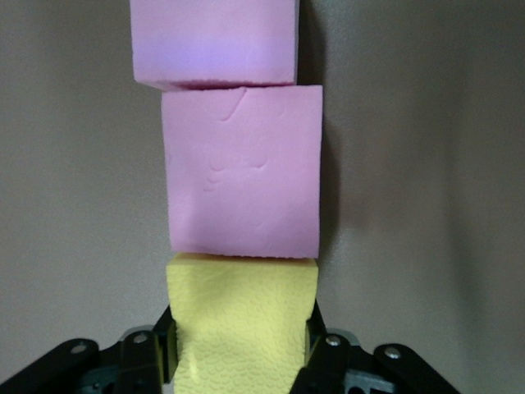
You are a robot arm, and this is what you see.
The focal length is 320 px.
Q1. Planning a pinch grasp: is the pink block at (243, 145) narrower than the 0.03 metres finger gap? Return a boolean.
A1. False

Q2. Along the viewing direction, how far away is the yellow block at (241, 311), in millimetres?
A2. 126 millimetres.

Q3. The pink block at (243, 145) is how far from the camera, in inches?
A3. 4.6 inches.

